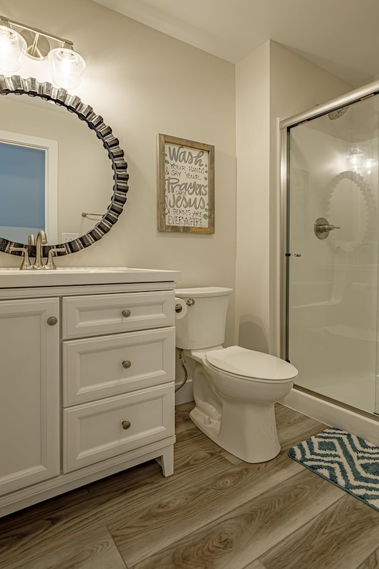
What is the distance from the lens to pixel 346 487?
1.40 m

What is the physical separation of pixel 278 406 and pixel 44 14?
256 centimetres

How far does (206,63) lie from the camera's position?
7.09ft

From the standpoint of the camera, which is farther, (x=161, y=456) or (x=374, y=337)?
(x=374, y=337)

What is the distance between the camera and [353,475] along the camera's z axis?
1.46m

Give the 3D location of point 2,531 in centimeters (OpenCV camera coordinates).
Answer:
(-65, 85, 117)

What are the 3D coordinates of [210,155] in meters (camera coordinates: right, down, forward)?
(0.14, -0.87, 2.18)

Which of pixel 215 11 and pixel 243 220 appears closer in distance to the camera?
pixel 215 11

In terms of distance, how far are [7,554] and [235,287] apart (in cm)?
182

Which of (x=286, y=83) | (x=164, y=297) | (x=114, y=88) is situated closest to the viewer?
(x=164, y=297)

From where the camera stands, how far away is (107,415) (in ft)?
4.21

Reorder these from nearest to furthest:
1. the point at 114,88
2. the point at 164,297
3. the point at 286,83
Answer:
the point at 164,297, the point at 114,88, the point at 286,83

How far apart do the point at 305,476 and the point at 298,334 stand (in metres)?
0.93

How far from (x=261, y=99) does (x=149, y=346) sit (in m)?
1.80

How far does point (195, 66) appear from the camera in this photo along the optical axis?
2.11 meters

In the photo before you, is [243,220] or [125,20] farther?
[243,220]

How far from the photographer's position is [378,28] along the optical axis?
2015 mm

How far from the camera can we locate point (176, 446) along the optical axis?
5.56 feet

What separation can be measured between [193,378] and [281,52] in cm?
220

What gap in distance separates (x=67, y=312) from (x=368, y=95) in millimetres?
1868

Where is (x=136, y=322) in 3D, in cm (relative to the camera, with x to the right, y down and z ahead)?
(-22, 15, 134)

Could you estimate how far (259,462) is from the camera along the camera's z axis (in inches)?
61.2

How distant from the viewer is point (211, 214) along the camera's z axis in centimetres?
221
